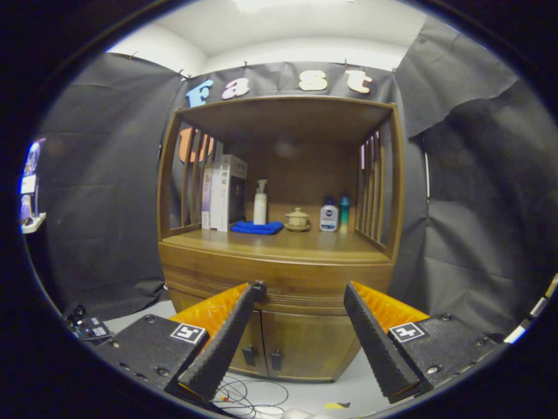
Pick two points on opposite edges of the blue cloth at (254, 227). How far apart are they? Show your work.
True size ≈ 17.6 cm
Opposite edges: (232, 227), (282, 228)
Apparent size = √((282 − 232)² + (228 − 227)²) = 50 px
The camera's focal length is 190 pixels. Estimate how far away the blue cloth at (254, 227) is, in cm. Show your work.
Distance from the camera = focal length × true size ÷ apparent size = 190 × 17.6 ÷ 50 = 66.9 cm
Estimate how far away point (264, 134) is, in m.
0.605
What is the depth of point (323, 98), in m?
0.347
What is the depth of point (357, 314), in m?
0.104
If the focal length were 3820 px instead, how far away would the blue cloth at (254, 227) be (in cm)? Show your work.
Distance from the camera = focal length × true size ÷ apparent size = 3820 × 17.6 ÷ 50 = 1344.6 cm
